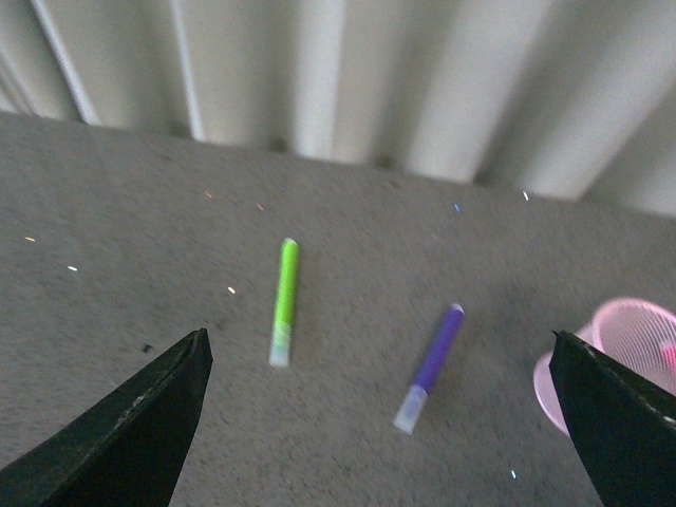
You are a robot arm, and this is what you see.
end effector line-up move for the purple pen: 6.2 cm to the right / 20.3 cm down
